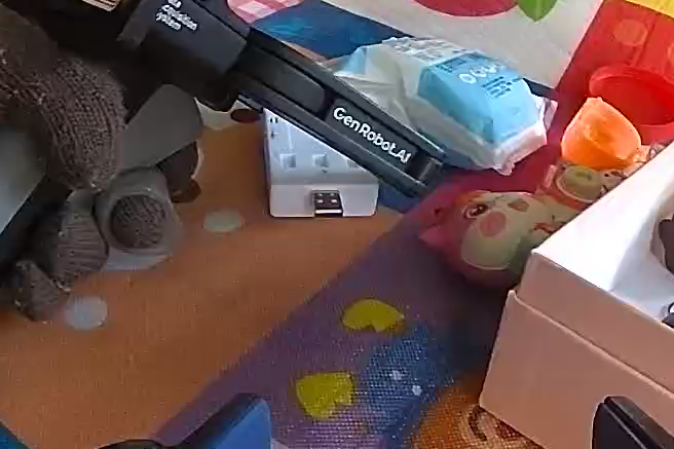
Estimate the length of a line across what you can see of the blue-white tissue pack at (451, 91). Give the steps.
True span: about 10.0 cm
Endpoints: (382, 43), (534, 150)
Span in the image = sqrt((534 - 382)^2 + (150 - 43)^2) = 186 px
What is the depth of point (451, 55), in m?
0.411
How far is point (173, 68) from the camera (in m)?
0.231
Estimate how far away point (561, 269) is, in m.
0.223
